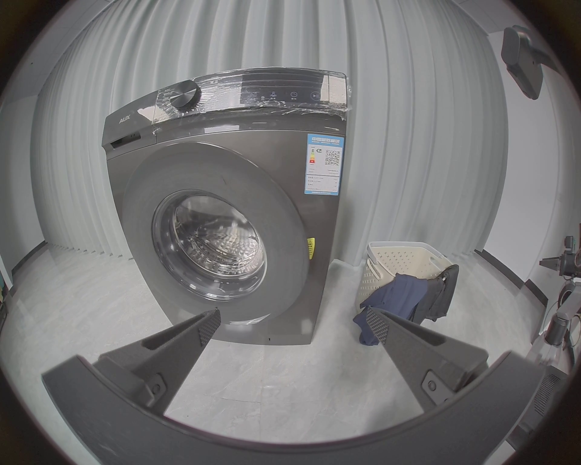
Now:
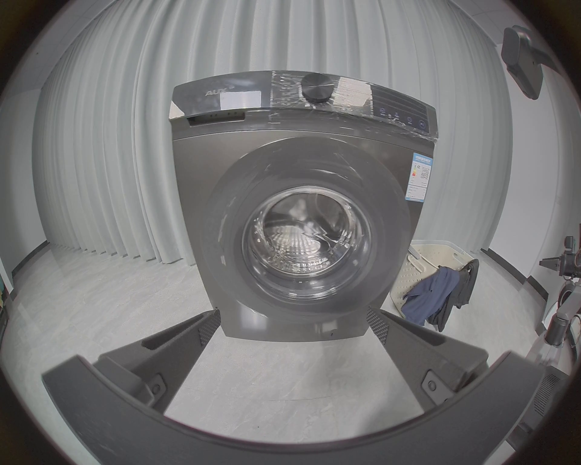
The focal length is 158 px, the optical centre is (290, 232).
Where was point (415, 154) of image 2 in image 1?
[311, 136]
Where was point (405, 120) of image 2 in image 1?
[286, 97]
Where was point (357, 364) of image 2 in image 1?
[297, 374]
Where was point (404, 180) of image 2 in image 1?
[297, 170]
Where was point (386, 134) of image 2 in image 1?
[262, 120]
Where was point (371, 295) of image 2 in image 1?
[283, 304]
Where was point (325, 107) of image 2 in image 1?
[194, 110]
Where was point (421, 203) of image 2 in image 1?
[336, 197]
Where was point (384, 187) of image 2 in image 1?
[252, 182]
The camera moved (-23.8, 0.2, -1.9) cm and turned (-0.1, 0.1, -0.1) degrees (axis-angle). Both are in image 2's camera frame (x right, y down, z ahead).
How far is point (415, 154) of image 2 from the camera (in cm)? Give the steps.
Match in image 1: (311, 136)
Lens distortion: too large to triangulate
Estimated depth ~ 26.8 cm
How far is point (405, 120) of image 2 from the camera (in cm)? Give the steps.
Match in image 1: (286, 97)
Lens distortion: too large to triangulate
Estimated depth ~ 23.2 cm
